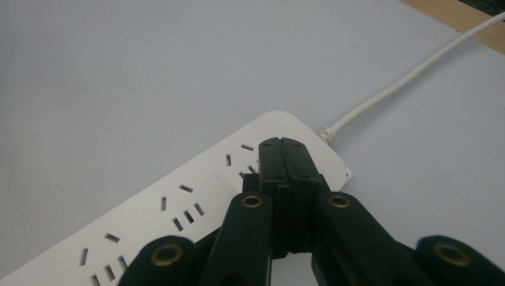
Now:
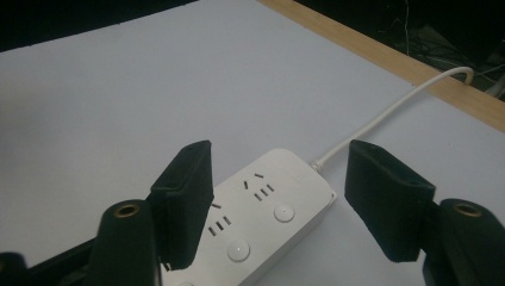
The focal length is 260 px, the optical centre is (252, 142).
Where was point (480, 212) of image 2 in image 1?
on the gripper
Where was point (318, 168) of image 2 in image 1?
[329, 138]
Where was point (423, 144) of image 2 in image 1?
[470, 108]
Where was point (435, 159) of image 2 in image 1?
[486, 127]
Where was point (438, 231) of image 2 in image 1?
on the gripper
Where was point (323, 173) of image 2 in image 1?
[335, 144]
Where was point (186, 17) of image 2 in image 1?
out of view
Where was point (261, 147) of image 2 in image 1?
[256, 109]
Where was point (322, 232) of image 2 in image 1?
hidden
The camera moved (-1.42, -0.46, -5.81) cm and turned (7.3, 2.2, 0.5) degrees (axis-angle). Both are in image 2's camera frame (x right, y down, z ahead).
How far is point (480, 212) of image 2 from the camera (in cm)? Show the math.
In image 1: it moves with the camera, so can't triangulate
Estimated depth ≈ 6.2 cm
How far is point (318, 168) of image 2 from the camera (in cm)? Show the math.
In image 1: (329, 138)
Lens distortion: small
Corrected for the turn = (329, 138) rotated by (-7.3, -2.2, -0.5) degrees = (319, 170)
Disparity in y = 170 - 168 = 2 px, too small to triangulate
Estimated depth ≈ 23.1 cm
